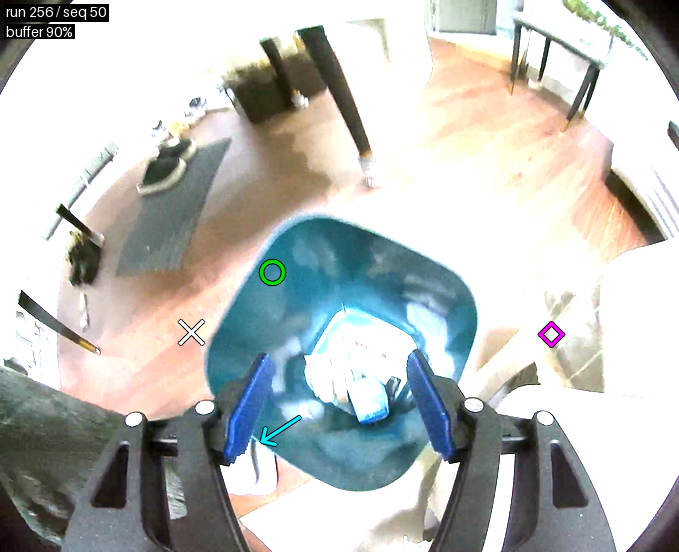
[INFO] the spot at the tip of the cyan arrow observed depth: 19.2 cm
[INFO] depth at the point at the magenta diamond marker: 18.8 cm
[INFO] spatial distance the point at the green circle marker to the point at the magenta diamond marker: 30.4 cm
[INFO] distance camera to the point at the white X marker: 56.2 cm
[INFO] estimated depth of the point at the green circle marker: 28.6 cm
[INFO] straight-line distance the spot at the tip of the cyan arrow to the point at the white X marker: 47.4 cm
